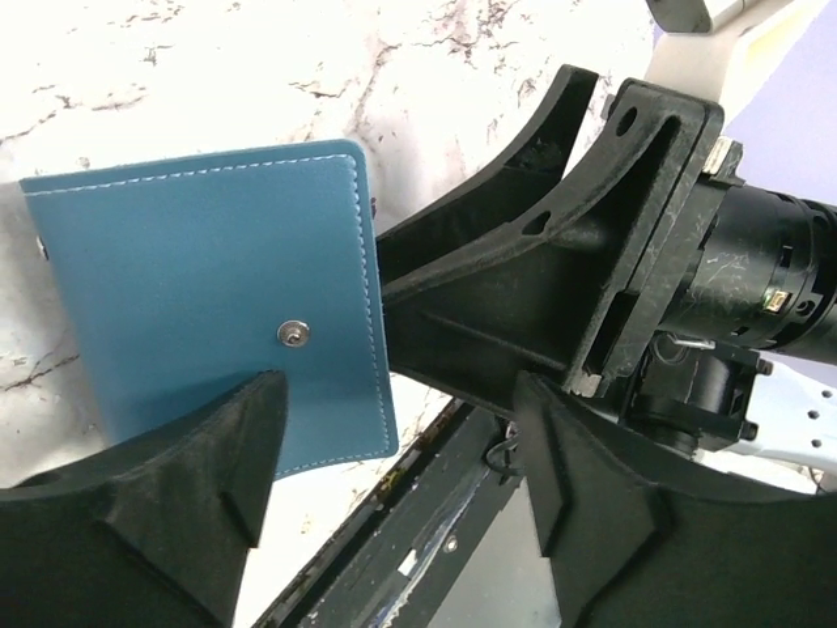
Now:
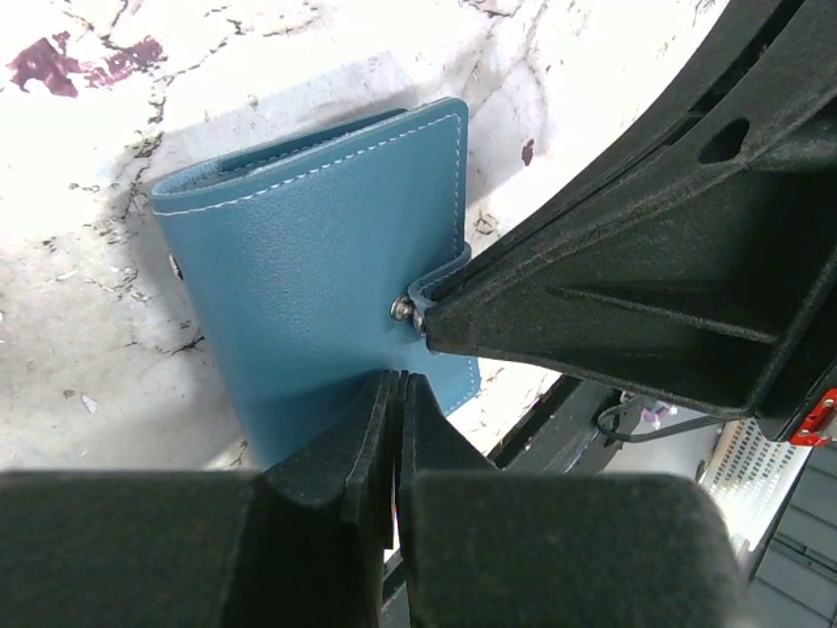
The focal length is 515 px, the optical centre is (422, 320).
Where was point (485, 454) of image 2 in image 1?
[368, 494]
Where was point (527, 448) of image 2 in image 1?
[414, 487]
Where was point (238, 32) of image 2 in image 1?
[67, 105]
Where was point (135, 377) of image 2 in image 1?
out of view
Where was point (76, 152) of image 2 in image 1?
out of view
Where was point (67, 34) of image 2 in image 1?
out of view
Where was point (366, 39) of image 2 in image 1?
[196, 114]
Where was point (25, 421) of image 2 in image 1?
out of view
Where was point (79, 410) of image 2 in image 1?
out of view
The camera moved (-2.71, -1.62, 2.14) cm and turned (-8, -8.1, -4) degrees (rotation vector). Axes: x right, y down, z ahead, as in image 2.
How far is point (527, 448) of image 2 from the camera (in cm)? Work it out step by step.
Same point in image 1: (414, 487)
Lens distortion: small
With the camera's turn undone = (414, 487) rotated by (8, 8.1, 4) degrees = (477, 413)
Parallax in x = 477 - 527 = -50 px
Pixels from centre = 477 - 422 = 55 px
Depth = (focal length * move right - pixels from centre * move ahead) / parallax = (515 * (-2.71) - 55 * 2.14) / (-50) = (-1395.65 - 117.7) / (-50) = -1513.35 / (-50) = 30.3 cm
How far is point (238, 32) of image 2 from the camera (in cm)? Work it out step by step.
Same point in image 1: (67, 105)
Lens distortion: small
With the camera's turn undone = (67, 105) rotated by (8, 8.1, 4) degrees = (163, 15)
Parallax in x = 163 - 238 = -75 px
Pixels from centre = 163 - 422 = -259 px
Depth = (focal length * move right - pixels from centre * move ahead) / parallax = (515 * (-2.71) - (-259) * 2.14) / (-75) = (-1395.65 - (-554.26)) / (-75) = -841.39 / (-75) = 11.2 cm
